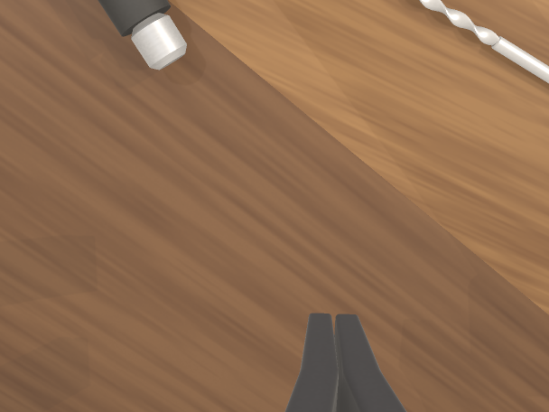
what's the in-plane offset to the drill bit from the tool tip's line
0.058m to the right and 0.066m up

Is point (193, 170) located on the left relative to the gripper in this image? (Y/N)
Y

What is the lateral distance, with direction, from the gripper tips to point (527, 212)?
0.076m to the right

